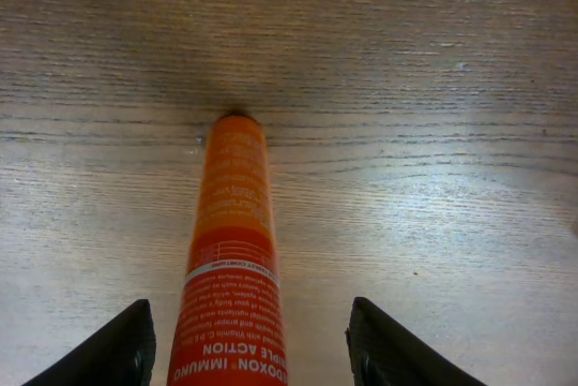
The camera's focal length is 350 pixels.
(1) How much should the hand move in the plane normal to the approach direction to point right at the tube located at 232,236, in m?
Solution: left: 0.005 / up: 0.020
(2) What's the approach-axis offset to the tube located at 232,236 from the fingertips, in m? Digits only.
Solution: 0.009
